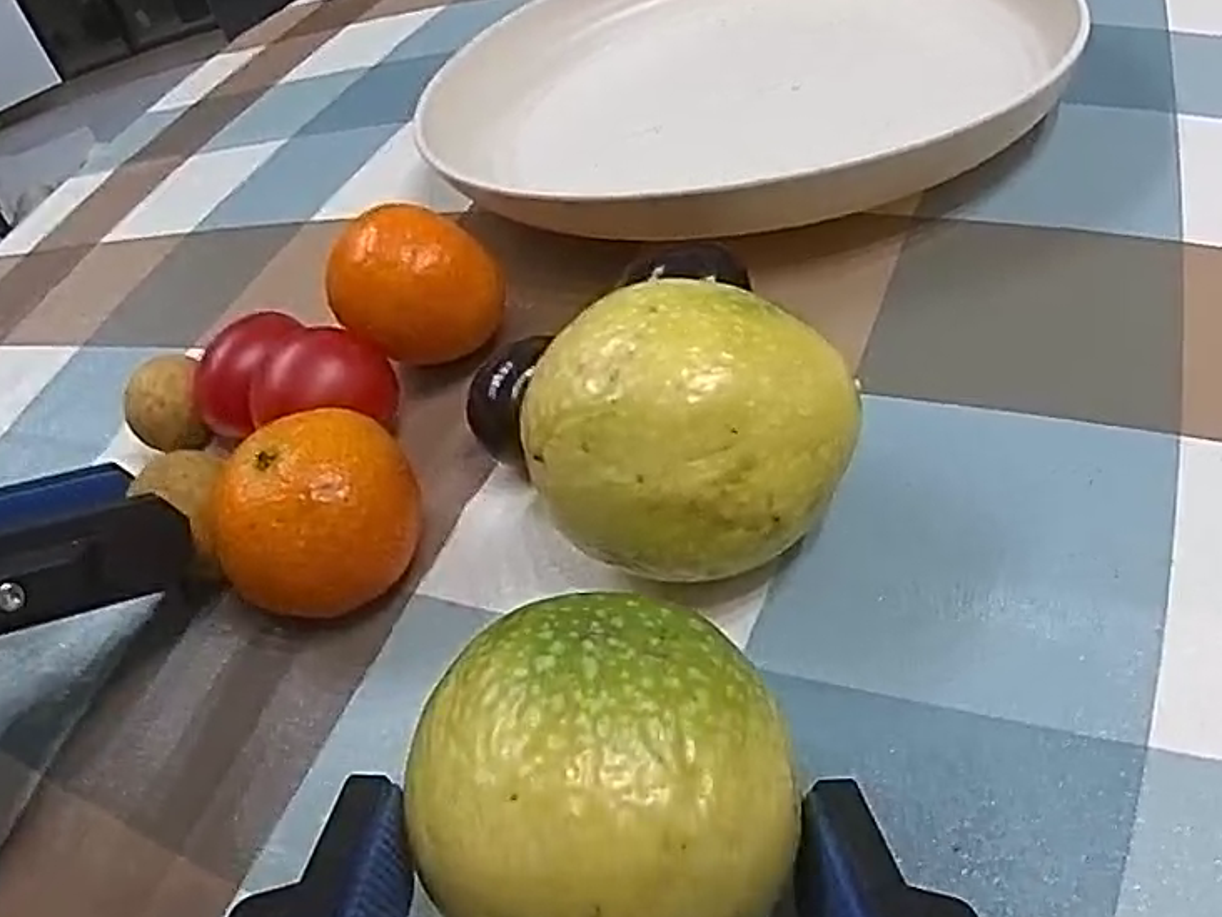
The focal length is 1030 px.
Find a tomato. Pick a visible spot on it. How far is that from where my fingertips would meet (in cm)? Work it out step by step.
Where the fingertips would meet: at (611, 845), depth ≈ 12.9 cm
Tomato: at (324, 366), depth ≈ 20.5 cm
Ahead = object depth − fingertip depth = 20.5 − 12.9 = 7.6 cm
Right of the fingertips ≈ -5.9 cm
Down from the fingertips ≈ -7.7 cm
Total distance = √(ahead² + right² + down²) = √(7.6² + (-5.9)² + (-7.7)²) = 12.3 cm
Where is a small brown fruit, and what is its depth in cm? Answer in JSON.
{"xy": [157, 396], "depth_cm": 23.3}
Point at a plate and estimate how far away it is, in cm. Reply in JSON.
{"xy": [788, 72], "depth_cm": 28.5}
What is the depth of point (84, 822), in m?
0.179
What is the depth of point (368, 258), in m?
0.209
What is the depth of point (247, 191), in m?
0.358
